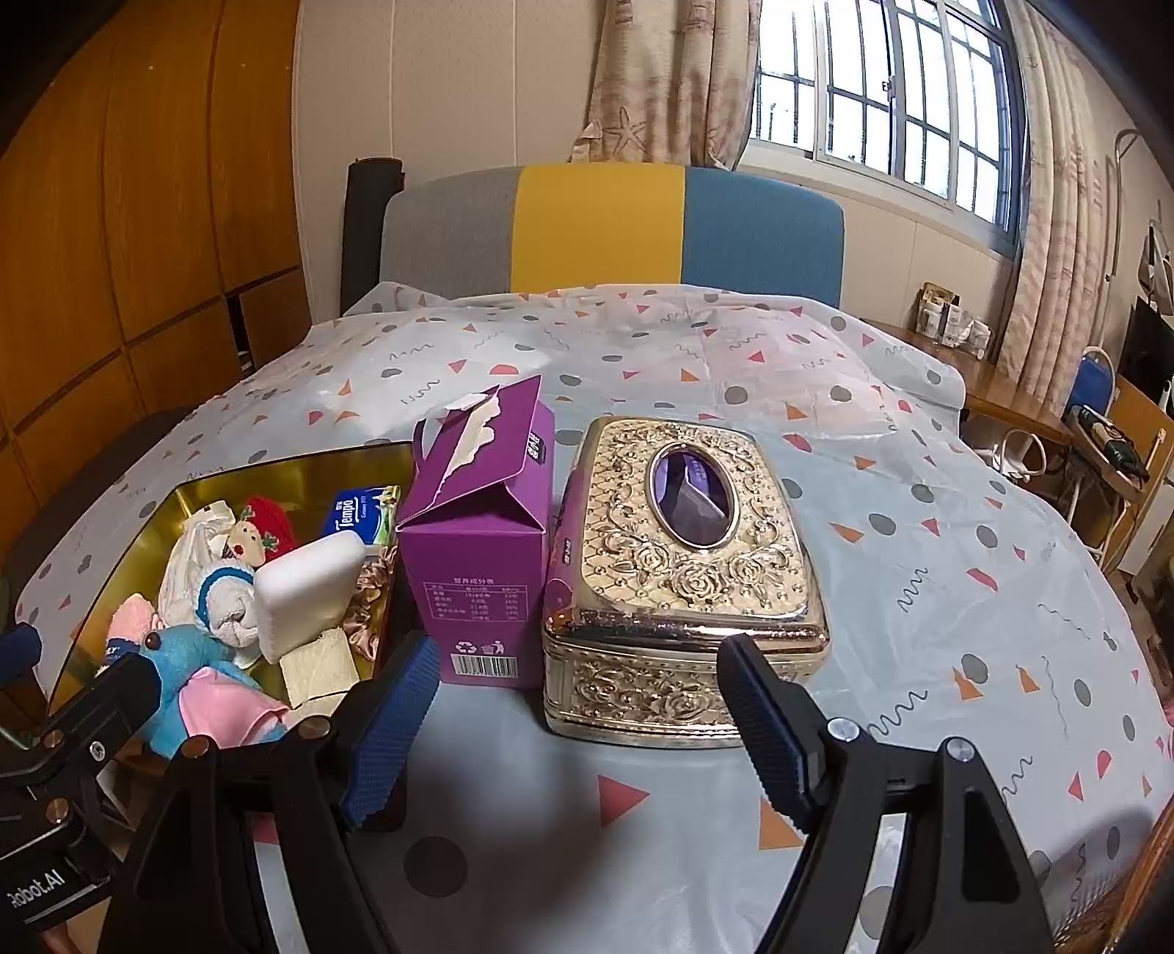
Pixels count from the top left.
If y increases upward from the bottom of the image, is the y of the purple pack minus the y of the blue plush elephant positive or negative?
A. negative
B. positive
B.
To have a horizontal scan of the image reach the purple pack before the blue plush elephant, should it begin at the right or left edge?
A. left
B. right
B.
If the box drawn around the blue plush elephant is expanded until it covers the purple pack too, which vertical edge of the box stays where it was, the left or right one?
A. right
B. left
B.
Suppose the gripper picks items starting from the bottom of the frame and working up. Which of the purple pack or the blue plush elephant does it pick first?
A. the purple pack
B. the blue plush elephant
B.
